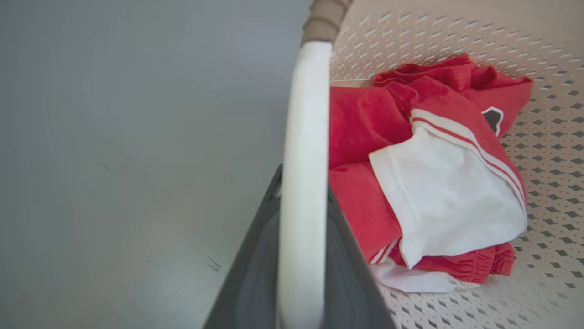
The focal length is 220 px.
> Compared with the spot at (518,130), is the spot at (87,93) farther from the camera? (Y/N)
Y.
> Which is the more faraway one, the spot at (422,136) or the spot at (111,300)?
The spot at (111,300).
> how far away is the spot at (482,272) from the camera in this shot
17.3 centimeters.
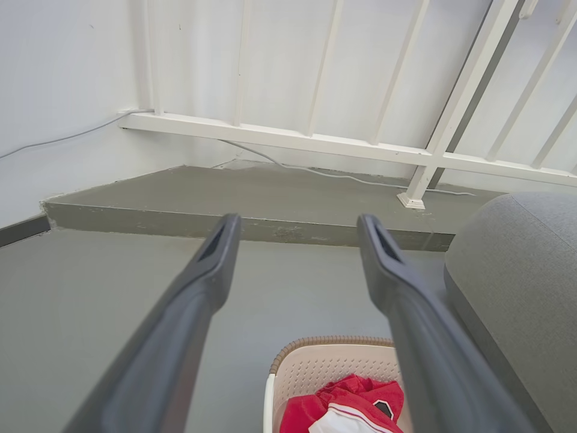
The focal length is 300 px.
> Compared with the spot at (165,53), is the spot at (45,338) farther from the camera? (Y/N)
N.
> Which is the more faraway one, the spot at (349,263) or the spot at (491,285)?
The spot at (349,263).
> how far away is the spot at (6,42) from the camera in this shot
46.7 centimeters.
